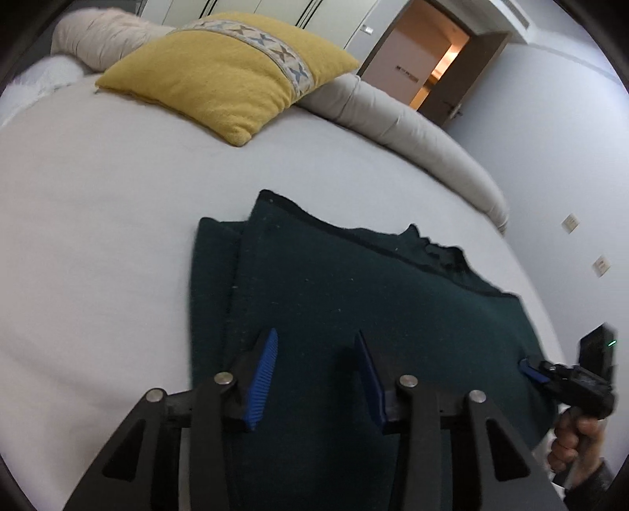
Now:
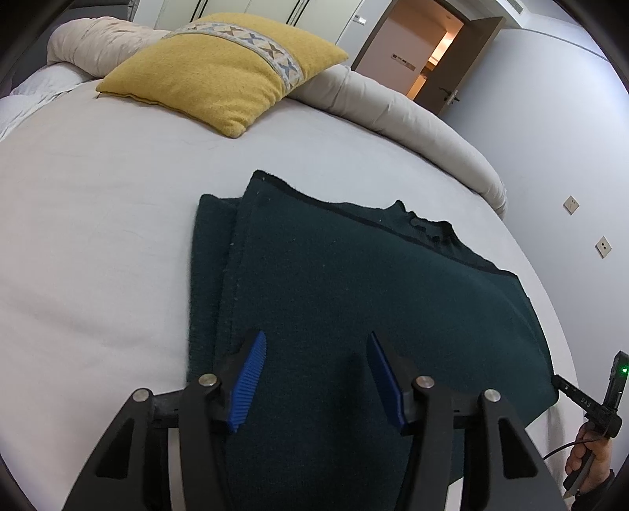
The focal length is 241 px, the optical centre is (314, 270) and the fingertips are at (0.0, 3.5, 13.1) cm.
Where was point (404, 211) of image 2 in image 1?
[418, 237]
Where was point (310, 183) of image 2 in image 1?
[320, 201]
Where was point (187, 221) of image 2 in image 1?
[185, 249]
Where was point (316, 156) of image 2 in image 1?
[326, 171]
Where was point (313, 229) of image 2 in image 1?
[330, 261]
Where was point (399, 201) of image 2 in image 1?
[412, 225]
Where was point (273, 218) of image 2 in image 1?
[285, 247]
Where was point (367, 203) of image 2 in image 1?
[382, 228]
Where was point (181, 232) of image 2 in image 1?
[178, 262]
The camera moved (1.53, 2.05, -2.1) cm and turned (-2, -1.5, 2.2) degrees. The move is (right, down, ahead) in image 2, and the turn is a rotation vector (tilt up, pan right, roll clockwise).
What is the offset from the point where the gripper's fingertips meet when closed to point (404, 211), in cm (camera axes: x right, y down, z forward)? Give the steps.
In image 1: (418, 237)
Lens distortion: small
With the camera's turn undone = (418, 237) rotated by (2, 1.5, -2.2) degrees = (425, 224)
Shift in x = 425 − 404 = 21 px
Pixels from centre = 425 − 314 = 111 px
Depth = (focal length × move right − pixels from centre × move ahead) / shift = (241 × 1.53 − 111 × (-2.1)) / 21 = (368.73 − (-233.1)) / 21 = 601.83 / 21 = 28.7 cm
Right of the camera ≈ 11.6 cm
Down from the camera ≈ -7.6 cm
From the fingertips = (right, down, depth) − fingertips = (11.6, -7.6, 28.7) − (0.0, 3.5, 13.1) = (11.6, -11.1, 15.6) cm
If I closed now, would that point be between the fingertips? no
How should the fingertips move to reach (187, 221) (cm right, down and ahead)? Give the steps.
In image 1: (185, 249)
Lens distortion: too large to triangulate
Depth by eye ≈ 15.9 cm
Right of the camera ≈ -9.4 cm
Down from the camera ≈ -3.6 cm
From the fingertips = (right, down, depth) − fingertips = (-9.4, -3.6, 15.9) − (0.0, 3.5, 13.1) = (-9.4, -7.1, 2.8) cm
If I closed now, would that point be between the fingertips? no
